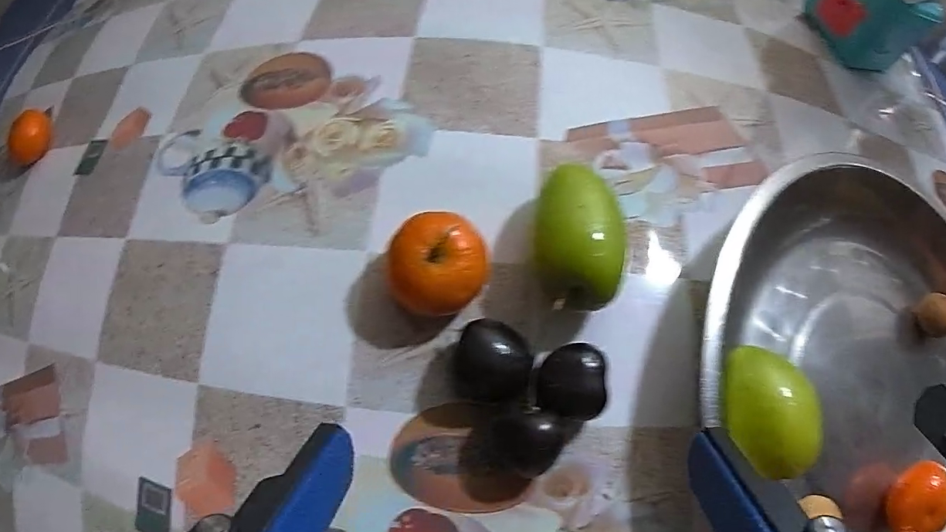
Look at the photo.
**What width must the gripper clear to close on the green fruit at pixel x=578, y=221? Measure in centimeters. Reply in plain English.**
The green fruit at pixel x=578, y=221 is roughly 3.2 centimeters across.

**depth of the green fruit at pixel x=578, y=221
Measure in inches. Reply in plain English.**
In this image, the depth of the green fruit at pixel x=578, y=221 is roughly 6.2 inches.

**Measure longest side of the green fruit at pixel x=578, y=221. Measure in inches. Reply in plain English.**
Based on the photo, the length of the green fruit at pixel x=578, y=221 is estimated at 2.1 inches.

